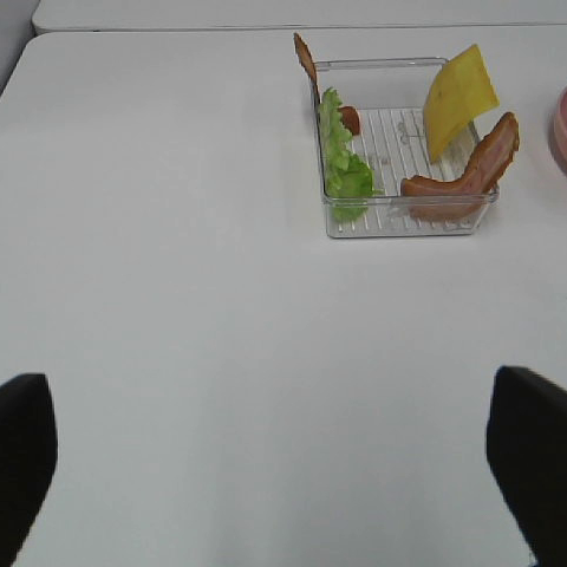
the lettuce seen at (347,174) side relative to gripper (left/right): Right
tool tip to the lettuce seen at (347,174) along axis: 14.5 inches
